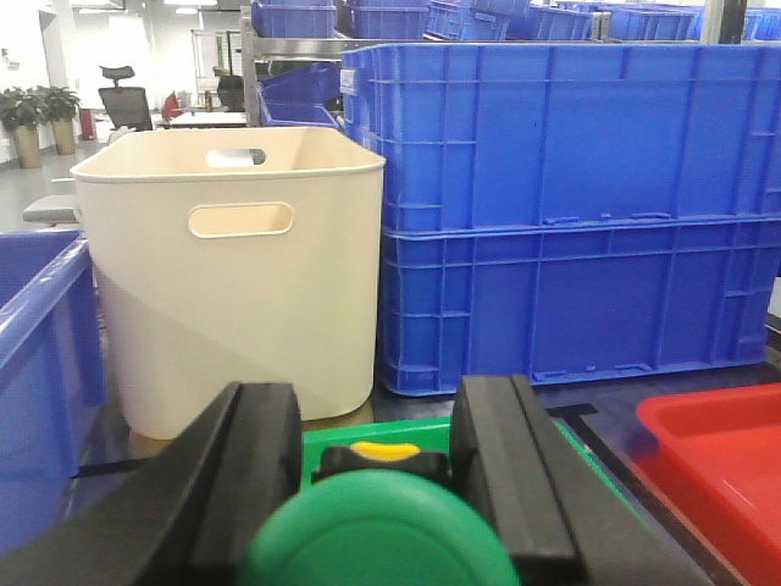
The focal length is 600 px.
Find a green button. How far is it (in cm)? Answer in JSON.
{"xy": [377, 538], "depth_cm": 7.4}
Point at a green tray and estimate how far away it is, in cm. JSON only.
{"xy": [422, 435], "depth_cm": 47.2}
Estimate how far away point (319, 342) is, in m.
0.508
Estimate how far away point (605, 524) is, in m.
0.077
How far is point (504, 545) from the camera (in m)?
0.073
